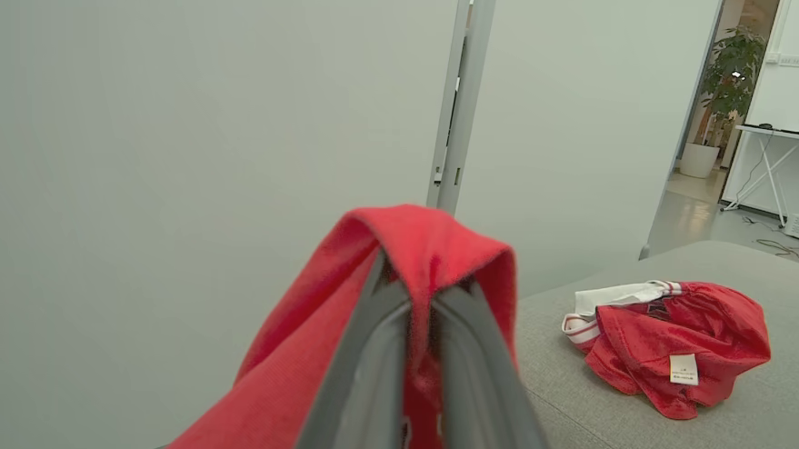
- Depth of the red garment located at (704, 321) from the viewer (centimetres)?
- roughly 47.8 centimetres
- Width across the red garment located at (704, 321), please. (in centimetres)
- roughly 17.3 centimetres
